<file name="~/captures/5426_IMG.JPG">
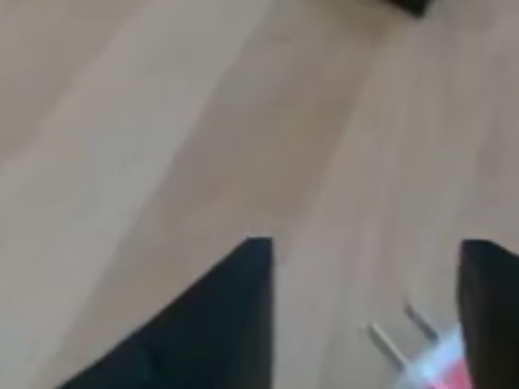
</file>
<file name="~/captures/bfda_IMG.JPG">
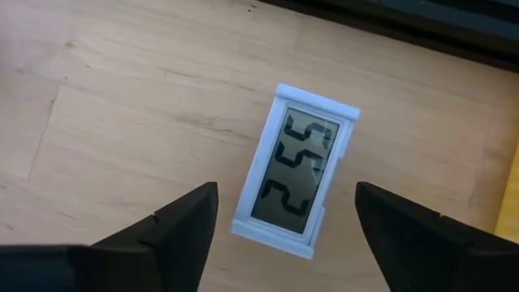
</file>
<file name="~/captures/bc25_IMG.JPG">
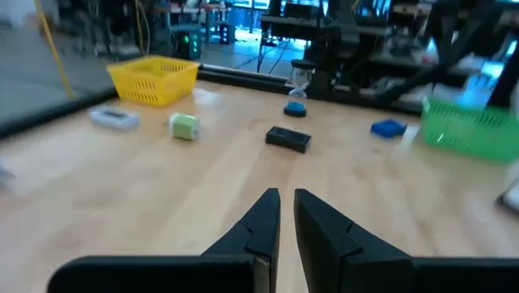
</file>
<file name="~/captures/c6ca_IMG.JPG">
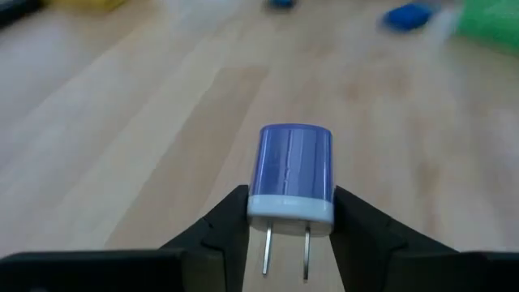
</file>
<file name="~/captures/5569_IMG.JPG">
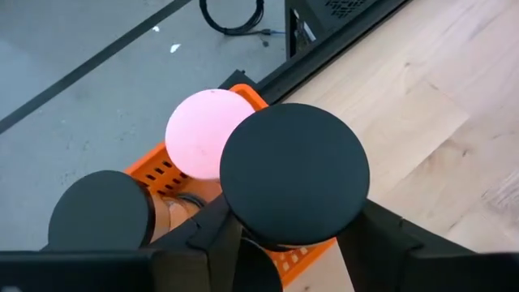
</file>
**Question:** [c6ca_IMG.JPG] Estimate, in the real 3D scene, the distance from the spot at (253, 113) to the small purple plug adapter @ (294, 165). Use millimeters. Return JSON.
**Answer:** {"result_mm": 152}

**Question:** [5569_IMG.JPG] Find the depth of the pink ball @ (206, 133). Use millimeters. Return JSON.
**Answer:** {"result_mm": 116}

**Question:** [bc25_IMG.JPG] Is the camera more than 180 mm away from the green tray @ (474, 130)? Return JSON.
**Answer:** {"result": true}

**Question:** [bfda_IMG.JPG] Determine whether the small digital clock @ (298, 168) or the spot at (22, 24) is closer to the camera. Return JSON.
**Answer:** {"result": "small digital clock @ (298, 168)"}

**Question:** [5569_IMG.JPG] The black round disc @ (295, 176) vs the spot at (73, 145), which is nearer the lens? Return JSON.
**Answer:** {"result": "black round disc @ (295, 176)"}

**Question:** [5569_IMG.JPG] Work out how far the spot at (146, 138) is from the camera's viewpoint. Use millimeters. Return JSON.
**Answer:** {"result_mm": 1185}

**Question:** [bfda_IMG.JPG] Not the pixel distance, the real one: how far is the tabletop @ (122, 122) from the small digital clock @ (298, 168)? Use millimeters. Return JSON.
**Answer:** {"result_mm": 81}

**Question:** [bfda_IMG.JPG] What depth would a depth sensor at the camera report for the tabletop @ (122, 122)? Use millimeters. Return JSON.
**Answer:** {"result_mm": 117}

